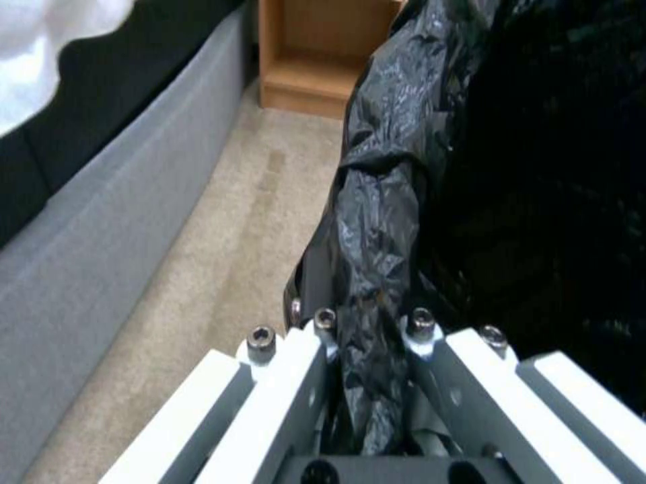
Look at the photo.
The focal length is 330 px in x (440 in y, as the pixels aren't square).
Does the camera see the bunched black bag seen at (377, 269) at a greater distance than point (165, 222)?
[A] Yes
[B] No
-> B
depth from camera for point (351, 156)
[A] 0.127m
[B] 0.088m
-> A
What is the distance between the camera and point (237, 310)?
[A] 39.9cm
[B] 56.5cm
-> B
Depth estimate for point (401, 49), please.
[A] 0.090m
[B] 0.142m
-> B
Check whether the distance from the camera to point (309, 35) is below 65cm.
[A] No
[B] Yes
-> A
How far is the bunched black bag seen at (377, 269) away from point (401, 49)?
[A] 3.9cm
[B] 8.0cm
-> B
